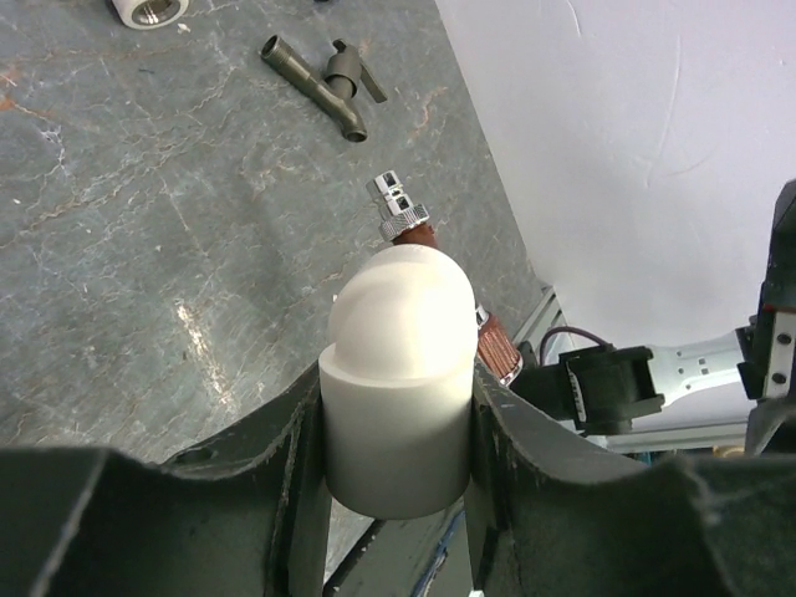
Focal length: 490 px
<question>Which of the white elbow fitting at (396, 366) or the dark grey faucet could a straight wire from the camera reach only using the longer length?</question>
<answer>the dark grey faucet</answer>
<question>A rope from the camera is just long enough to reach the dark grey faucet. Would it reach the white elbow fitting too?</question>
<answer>yes</answer>
